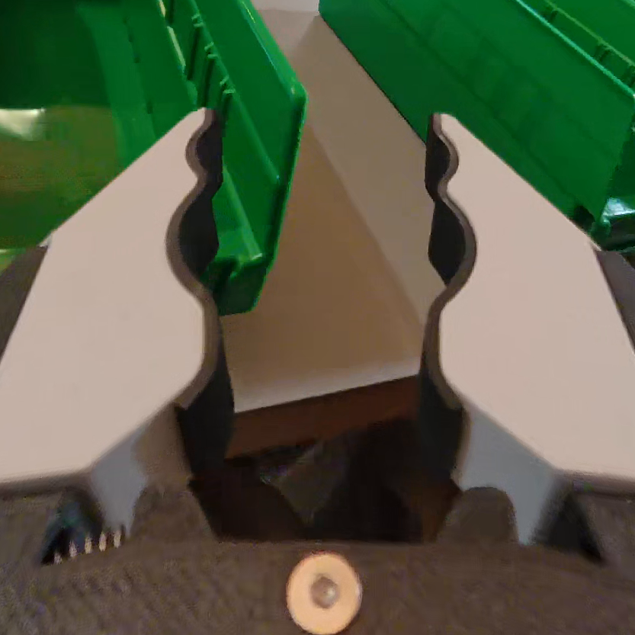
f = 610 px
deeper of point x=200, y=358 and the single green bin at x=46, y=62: single green bin at x=46, y=62
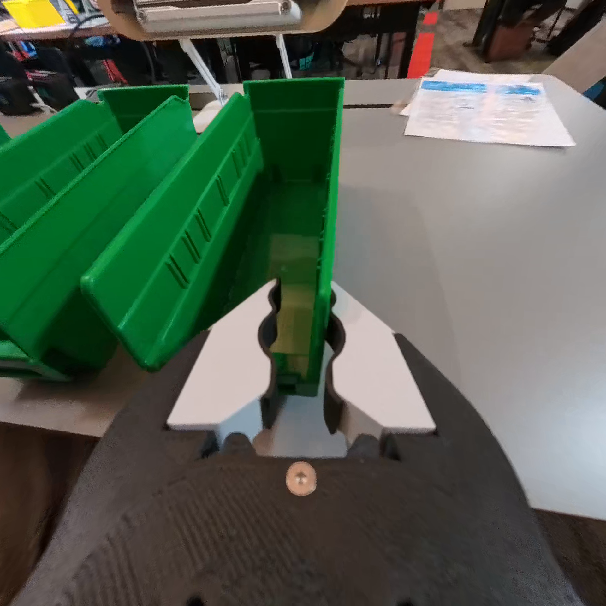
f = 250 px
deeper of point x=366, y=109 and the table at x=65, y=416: point x=366, y=109
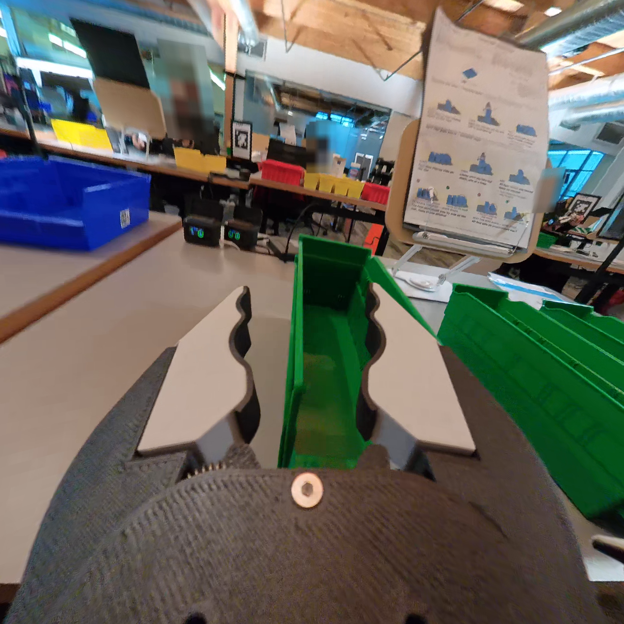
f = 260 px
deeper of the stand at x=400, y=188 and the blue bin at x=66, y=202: blue bin
